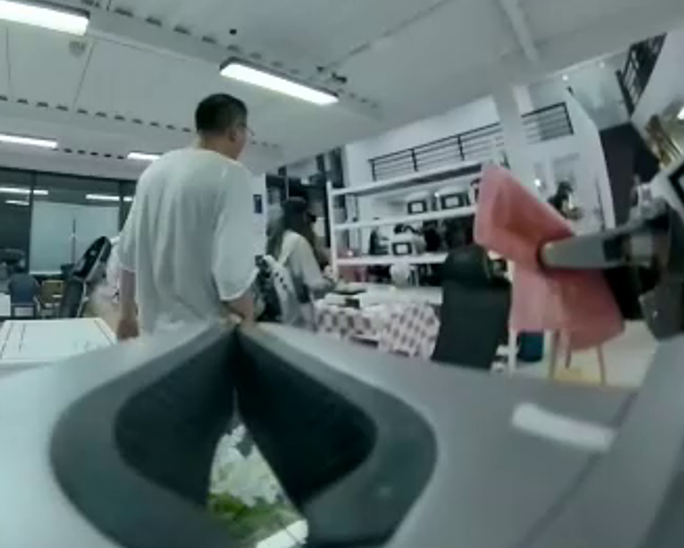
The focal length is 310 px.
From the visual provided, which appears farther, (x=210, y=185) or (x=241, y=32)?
(x=241, y=32)

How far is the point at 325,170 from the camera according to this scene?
6.107 m

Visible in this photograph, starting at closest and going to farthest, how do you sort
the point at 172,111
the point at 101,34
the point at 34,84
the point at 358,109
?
1. the point at 101,34
2. the point at 34,84
3. the point at 172,111
4. the point at 358,109

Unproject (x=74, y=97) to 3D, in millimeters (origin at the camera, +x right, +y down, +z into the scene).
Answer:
(-2704, -1707, 2082)

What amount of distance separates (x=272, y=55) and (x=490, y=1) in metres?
1.891

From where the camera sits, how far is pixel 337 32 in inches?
82.84

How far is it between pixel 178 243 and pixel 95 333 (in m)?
1.073

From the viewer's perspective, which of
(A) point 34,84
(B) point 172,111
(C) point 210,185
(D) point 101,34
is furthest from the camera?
(B) point 172,111

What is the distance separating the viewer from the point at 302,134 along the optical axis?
442.7 centimetres

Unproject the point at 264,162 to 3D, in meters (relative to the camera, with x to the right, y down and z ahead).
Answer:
(-1.202, -1.796, 4.829)

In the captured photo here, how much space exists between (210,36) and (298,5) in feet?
2.455

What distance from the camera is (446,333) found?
166.7 centimetres

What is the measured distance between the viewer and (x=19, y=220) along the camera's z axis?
3.083 m

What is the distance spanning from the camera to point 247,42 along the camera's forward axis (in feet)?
6.556

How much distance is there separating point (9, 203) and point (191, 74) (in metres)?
3.738

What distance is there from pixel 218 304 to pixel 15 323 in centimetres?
148.3

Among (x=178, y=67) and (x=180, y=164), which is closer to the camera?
(x=180, y=164)

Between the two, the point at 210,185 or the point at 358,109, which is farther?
the point at 358,109

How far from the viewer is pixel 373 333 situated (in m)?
2.172

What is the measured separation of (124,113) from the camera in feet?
8.909

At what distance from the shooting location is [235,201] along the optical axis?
82.6 cm

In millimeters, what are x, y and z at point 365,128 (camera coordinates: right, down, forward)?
(436, -2103, 4486)

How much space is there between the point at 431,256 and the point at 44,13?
3633 millimetres
